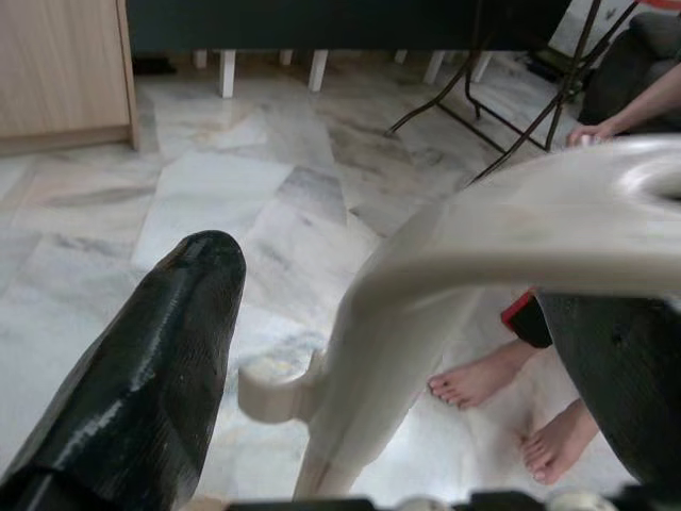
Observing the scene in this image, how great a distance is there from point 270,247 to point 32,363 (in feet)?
1.754

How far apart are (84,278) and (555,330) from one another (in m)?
0.988

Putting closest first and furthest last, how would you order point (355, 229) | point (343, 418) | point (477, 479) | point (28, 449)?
point (28, 449)
point (343, 418)
point (477, 479)
point (355, 229)

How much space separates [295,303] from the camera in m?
0.977

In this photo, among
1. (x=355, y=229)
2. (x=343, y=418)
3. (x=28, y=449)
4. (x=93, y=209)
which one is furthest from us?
(x=355, y=229)

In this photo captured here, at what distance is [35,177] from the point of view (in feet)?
3.435

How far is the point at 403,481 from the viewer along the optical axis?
75.7cm

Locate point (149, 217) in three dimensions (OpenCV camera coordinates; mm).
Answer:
(-471, -79, 1051)

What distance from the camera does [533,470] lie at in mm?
786

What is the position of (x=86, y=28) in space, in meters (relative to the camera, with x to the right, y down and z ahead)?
(-0.567, -0.494, 0.954)

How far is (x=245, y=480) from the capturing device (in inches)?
27.53

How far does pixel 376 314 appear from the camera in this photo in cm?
8.0

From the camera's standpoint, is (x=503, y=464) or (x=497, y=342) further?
(x=497, y=342)

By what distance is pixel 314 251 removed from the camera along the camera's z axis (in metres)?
1.108

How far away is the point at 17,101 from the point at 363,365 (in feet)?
3.962

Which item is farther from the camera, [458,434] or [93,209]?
[93,209]

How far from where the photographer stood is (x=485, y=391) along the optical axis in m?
0.905

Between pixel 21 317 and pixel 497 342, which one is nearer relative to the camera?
pixel 21 317

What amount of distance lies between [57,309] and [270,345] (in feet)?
1.376

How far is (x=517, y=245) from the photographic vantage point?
0.060 m

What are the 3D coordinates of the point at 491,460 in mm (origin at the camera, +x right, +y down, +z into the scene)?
(290, 407, 828)
